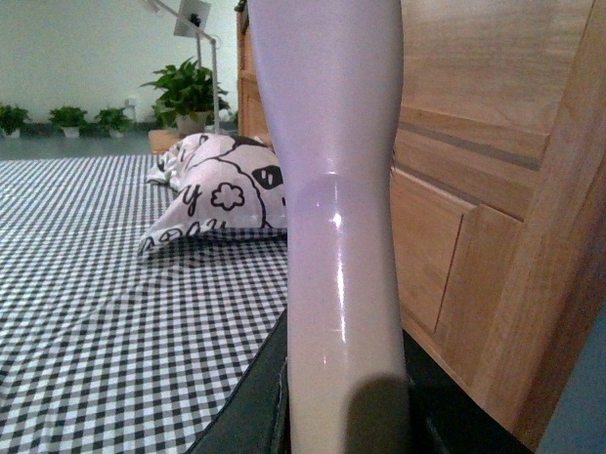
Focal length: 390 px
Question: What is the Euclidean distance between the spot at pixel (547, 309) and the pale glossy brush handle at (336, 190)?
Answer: 376 mm.

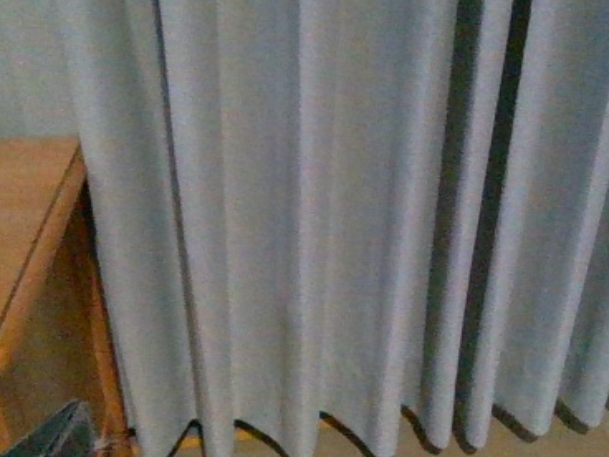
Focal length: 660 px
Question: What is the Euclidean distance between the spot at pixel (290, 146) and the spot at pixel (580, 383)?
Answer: 646 mm.

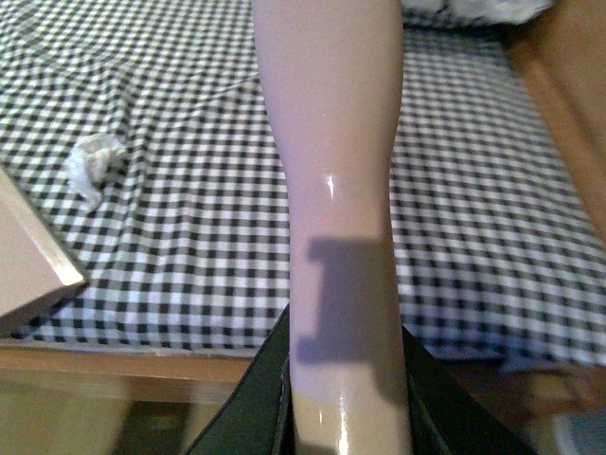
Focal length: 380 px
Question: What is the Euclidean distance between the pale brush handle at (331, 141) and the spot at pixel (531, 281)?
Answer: 387 mm.

